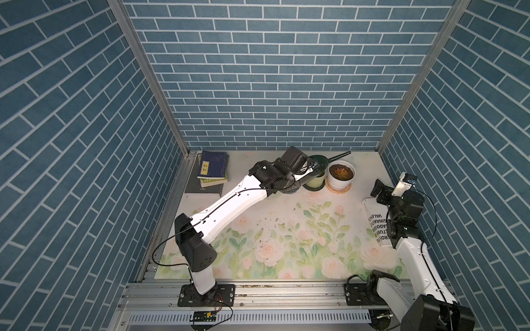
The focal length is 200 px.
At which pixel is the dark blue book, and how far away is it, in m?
(209, 158), 1.087 m
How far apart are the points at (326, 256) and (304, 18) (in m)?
0.930
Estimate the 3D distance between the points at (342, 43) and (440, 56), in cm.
40.3
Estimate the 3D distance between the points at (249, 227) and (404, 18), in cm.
103.7
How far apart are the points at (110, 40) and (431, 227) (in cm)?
142.3
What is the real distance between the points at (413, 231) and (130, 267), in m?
1.013
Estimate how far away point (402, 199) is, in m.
0.620
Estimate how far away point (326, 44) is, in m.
0.818
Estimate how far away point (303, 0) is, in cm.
71.0
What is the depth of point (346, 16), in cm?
74.5
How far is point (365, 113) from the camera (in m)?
1.072
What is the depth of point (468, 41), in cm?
69.8
